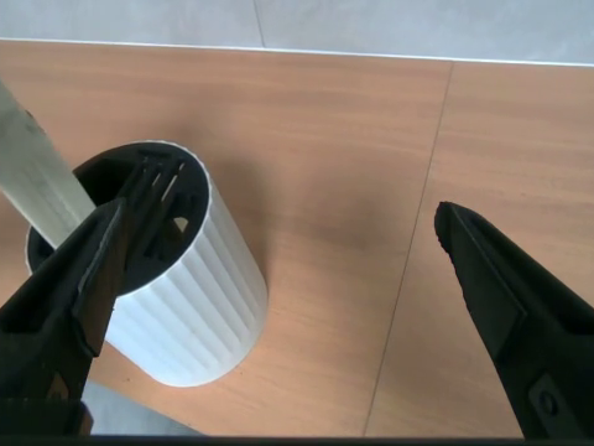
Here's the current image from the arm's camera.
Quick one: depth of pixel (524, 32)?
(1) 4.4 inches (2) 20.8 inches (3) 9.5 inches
(2) 20.8 inches

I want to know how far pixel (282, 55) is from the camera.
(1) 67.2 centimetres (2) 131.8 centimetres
(1) 67.2 centimetres

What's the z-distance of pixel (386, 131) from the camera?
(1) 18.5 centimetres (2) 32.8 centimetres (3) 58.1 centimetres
(3) 58.1 centimetres

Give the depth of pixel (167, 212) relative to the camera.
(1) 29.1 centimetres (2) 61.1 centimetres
(1) 29.1 centimetres

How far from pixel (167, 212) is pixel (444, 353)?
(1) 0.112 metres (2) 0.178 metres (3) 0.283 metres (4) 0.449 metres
(3) 0.283 metres

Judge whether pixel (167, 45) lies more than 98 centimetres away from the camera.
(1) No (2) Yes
(1) No

